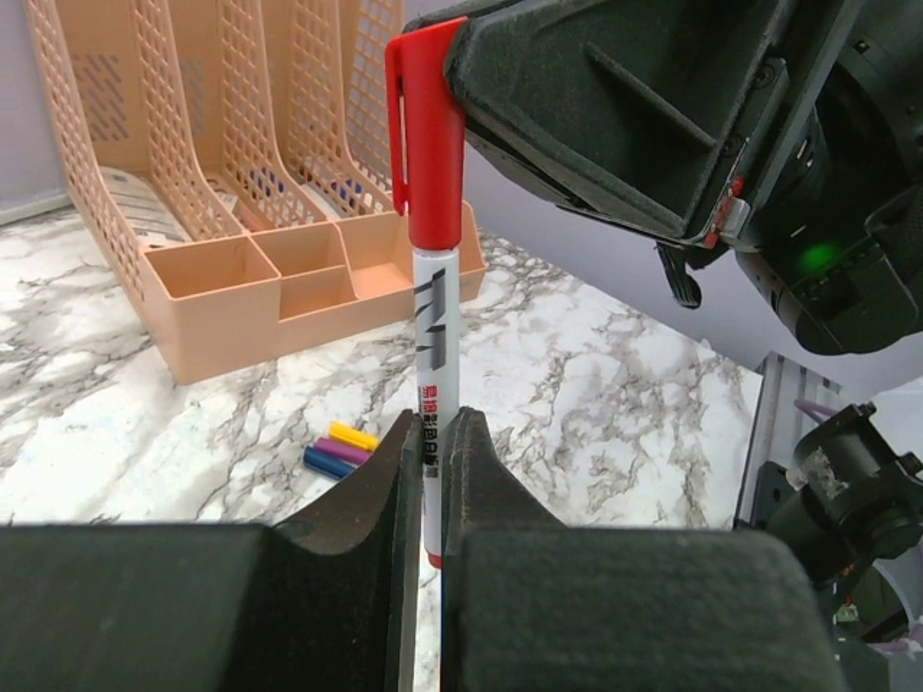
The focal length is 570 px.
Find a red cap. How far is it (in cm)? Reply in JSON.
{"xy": [414, 56], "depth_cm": 10.0}
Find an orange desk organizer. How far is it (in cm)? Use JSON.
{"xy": [267, 284], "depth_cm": 43.7}
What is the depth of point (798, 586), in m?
0.03
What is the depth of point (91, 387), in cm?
42.5
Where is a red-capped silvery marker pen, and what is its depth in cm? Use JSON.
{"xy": [427, 179], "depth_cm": 10.9}
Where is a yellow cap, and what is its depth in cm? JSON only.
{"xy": [341, 433], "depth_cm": 44.6}
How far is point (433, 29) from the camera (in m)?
0.10
